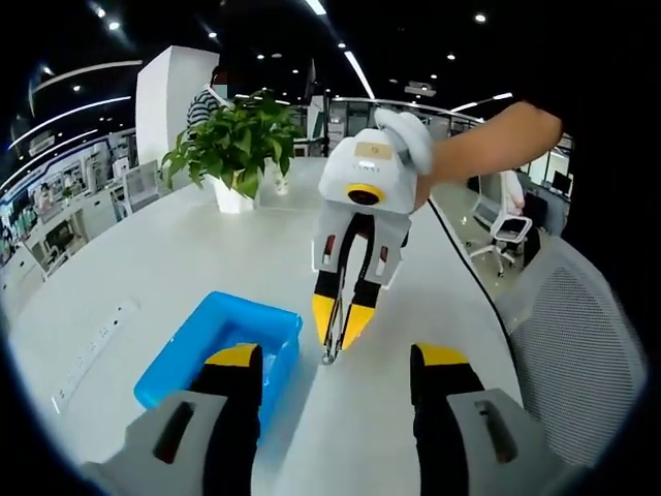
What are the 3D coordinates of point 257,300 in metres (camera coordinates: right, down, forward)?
(-0.113, 0.075, 0.300)

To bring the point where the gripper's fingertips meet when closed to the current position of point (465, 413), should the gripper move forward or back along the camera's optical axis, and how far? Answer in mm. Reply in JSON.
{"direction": "back", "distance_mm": 73}

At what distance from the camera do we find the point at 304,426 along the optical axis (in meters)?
0.152

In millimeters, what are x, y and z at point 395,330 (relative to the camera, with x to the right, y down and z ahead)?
(78, 105, 262)

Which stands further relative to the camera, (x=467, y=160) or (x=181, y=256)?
(x=181, y=256)

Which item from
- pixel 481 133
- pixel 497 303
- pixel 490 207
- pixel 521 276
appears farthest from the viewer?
pixel 490 207

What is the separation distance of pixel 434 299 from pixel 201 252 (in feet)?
1.481

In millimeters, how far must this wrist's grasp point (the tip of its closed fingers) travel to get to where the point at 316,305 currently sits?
77

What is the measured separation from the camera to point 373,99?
4883 mm

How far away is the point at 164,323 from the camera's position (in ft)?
0.761

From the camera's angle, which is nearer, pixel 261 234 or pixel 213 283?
pixel 213 283

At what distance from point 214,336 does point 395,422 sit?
22.6 centimetres

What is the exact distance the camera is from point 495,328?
0.813 feet

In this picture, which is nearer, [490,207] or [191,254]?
[191,254]

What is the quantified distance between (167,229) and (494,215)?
210.0 centimetres

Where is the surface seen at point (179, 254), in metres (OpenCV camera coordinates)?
(-0.339, 0.013, 0.388)

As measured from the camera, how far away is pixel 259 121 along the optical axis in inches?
18.68

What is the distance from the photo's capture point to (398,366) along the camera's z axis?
0.705 feet

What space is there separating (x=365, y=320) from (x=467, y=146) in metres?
0.227

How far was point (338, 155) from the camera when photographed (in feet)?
0.466

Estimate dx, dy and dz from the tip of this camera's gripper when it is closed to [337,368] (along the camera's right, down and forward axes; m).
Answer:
(-0.001, 0.073, 0.098)

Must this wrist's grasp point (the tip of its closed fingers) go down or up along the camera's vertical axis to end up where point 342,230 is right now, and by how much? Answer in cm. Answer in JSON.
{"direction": "up", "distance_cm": 7.5}

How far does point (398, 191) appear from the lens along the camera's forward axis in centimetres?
14.1

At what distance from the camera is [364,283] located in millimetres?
186

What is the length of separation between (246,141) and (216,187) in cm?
22.9

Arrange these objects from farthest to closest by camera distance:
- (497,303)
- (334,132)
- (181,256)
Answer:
(334,132) > (181,256) > (497,303)

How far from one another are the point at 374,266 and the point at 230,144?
418mm
